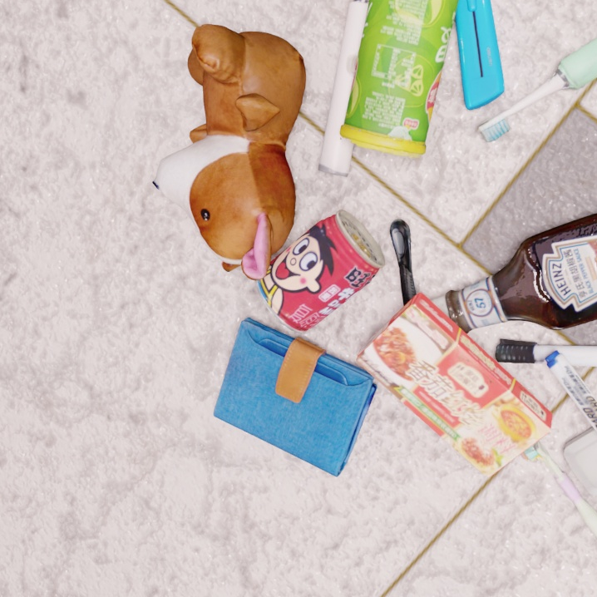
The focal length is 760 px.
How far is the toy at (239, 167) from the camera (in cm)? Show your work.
Endpoints: (284, 40), (224, 269)
Physical span ≈ 19.4 cm
Span in the image = sqrt((284 - 224)^2 + (269 - 40)^2) = 237 px
Distance = focal length * physical span / span in the image = 760 * 19.4 / 237 = 62.2 cm
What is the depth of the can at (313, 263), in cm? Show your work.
Endpoints: (272, 311), (368, 232)
Physical span ≈ 10.4 cm
Span in the image = sqrt((368 - 272)^2 + (311 - 232)^2) = 124 px
Distance = focal length * physical span / span in the image = 760 * 10.4 / 124 = 63.7 cm
